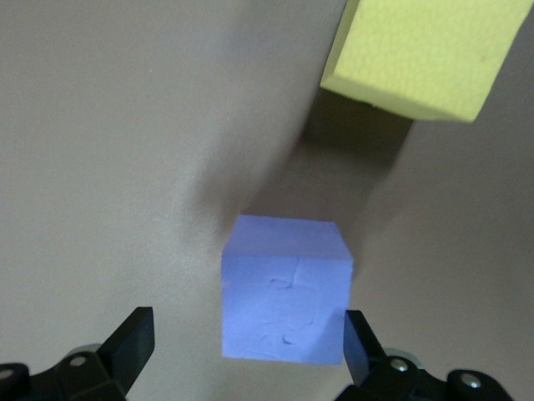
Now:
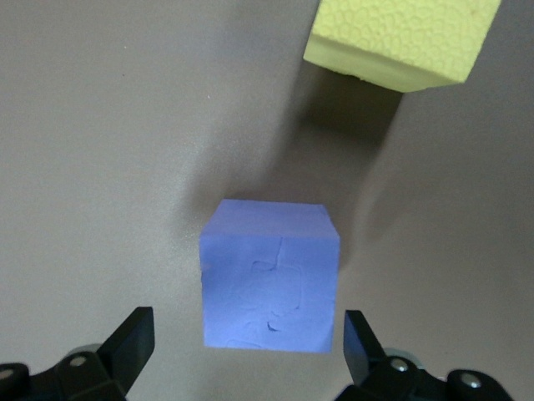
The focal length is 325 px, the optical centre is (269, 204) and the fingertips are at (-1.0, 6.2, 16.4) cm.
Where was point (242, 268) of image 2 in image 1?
[260, 285]
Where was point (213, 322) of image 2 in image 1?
[231, 335]
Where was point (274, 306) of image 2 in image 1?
[290, 321]
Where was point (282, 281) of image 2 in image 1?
[298, 298]
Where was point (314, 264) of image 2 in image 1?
[328, 283]
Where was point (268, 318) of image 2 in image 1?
[283, 332]
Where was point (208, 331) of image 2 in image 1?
[226, 342]
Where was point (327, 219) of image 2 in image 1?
[339, 238]
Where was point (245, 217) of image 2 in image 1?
[262, 234]
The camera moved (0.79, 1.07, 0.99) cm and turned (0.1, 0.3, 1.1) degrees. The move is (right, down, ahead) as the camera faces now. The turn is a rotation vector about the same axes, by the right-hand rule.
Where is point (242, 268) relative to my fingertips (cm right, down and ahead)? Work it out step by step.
Match in image 1: (260, 285)
Lens distortion: small
Without the rotation = (260, 285) rotated by (-0.1, -0.3, -1.1) degrees = (260, 286)
Shift in x = 260 - 242 = 18 px
Pixels from centre = 260 - 269 = -9 px
Depth = (focal length × move right - pixels from centre × move ahead) / shift = (325 × 0.79 - (-9) × 0.99) / 18 = (256.75 - (-8.91)) / 18 = 265.66 / 18 = 14.8 cm
Right of the camera = (x - centre x) × depth / focal length = (242 - 269) × 14.8 / 325 = -1.2 cm
Down from the camera = (y - centre y) × depth / focal length = (268 - 204) × 14.8 / 325 = 2.9 cm
From the fingertips = (right, down, depth) - fingertips = (-1.2, 2.9, 14.8) - (-1.0, 6.2, 16.4) = (-0.2, -3.3, -1.6) cm
Between the fingers? no
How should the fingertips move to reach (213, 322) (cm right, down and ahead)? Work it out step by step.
Match in image 1: (231, 335)
Lens distortion: small
Without the rotation = (231, 335) rotated by (-0.1, -0.3, -1.1) degrees = (232, 336)
Shift in x = 232 - 213 = 19 px
Pixels from centre = 232 - 269 = -37 px
Depth = (focal length × move right - pixels from centre × move ahead) / shift = (325 × 0.79 - (-37) × 0.99) / 19 = (256.75 - (-36.63)) / 19 = 293.38 / 19 = 15.4 cm
Right of the camera = (x - centre x) × depth / focal length = (213 - 269) × 15.4 / 325 = -2.7 cm
Down from the camera = (y - centre y) × depth / focal length = (322 - 204) × 15.4 / 325 = 5.6 cm
From the fingertips = (right, down, depth) - fingertips = (-2.7, 5.6, 15.4) - (-1.0, 6.2, 16.4) = (-1.7, -0.6, -1.0) cm
Between the fingers? yes
